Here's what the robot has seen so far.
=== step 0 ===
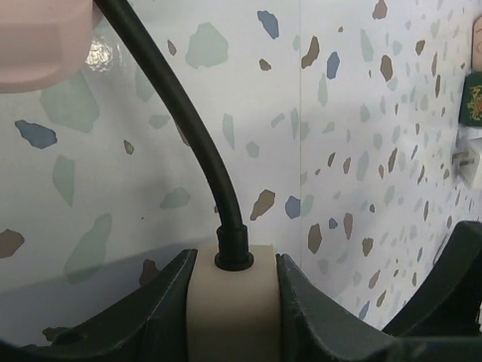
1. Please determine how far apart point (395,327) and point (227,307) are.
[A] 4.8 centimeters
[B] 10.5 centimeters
B
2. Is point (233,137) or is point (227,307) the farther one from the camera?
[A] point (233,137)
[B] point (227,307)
A
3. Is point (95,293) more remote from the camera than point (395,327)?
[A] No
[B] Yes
A
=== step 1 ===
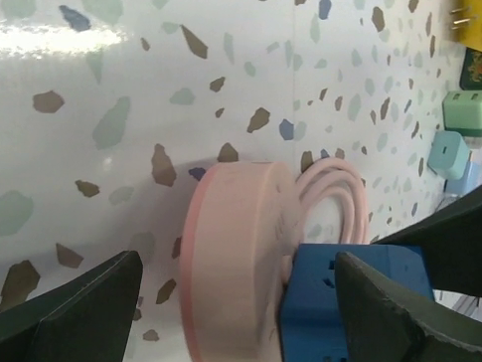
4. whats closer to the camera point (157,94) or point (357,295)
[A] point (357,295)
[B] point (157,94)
A
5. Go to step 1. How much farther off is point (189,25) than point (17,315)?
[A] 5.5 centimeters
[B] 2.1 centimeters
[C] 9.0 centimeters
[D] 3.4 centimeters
C
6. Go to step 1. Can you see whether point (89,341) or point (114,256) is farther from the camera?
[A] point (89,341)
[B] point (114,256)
B
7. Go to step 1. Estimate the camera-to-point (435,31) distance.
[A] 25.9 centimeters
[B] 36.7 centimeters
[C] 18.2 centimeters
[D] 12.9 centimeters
B
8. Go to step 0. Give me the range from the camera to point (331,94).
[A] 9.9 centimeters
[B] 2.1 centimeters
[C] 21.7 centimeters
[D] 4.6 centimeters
C
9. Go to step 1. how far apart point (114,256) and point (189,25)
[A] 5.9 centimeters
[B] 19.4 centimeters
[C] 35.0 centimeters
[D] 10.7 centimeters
D
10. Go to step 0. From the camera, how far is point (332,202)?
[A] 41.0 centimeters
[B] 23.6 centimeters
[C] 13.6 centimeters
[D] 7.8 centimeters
B
